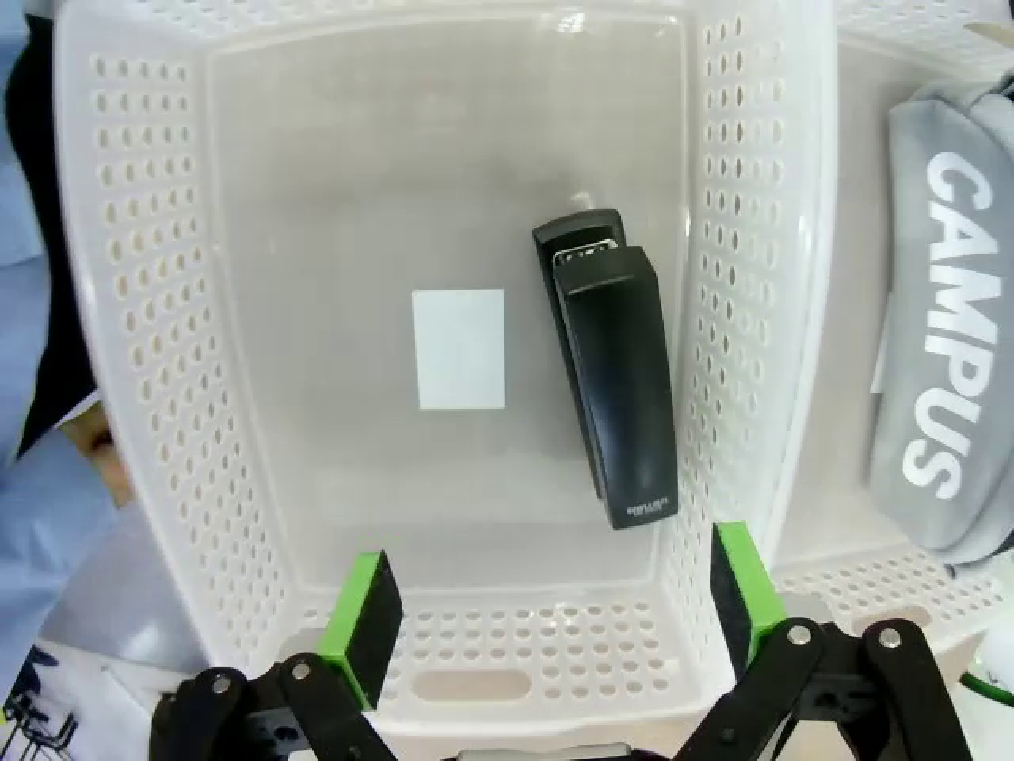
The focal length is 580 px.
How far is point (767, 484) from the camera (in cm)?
17.1
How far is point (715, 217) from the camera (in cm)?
18.9
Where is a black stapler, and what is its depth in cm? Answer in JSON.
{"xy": [610, 389], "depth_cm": 18.1}
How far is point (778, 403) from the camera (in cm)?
16.0
